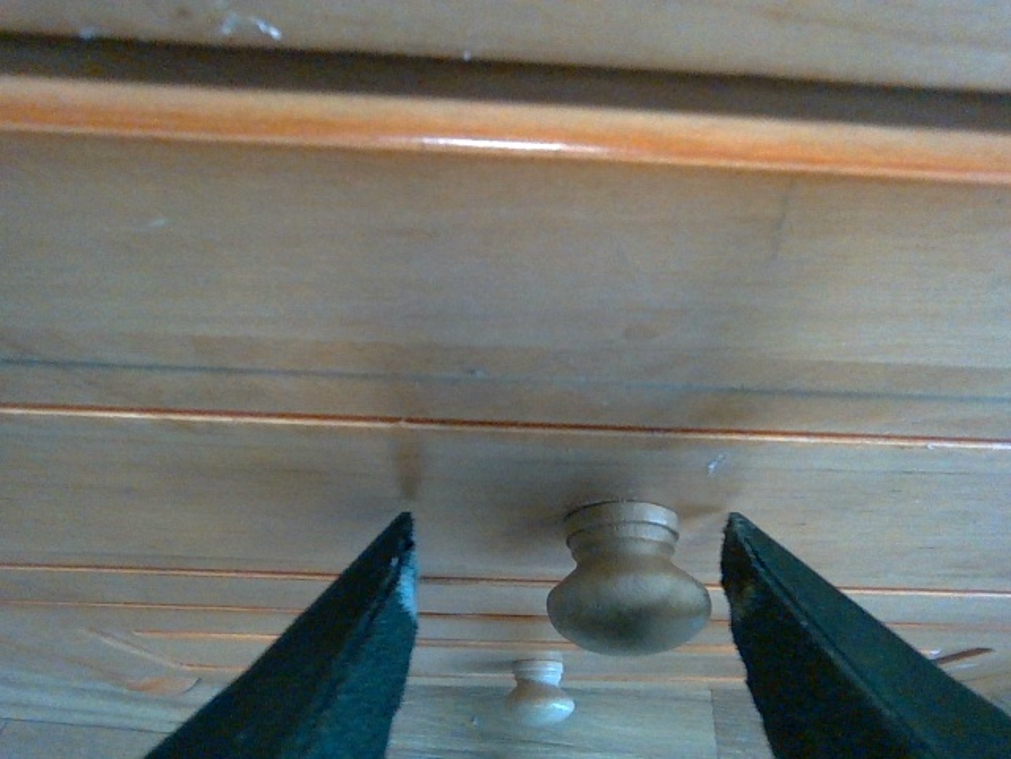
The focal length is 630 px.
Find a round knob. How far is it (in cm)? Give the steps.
Location: (627, 577)
Edge pixels: (629, 500), (629, 655)
Apparent size = 655 - 500 = 155 px
True size ≈ 2.4 cm
Distance from the camera = focal length * true size / apparent size = 630 * 2.4 / 155 = 9.8 cm
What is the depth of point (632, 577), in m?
0.092
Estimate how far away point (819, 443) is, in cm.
8.2
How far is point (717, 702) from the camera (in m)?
0.398
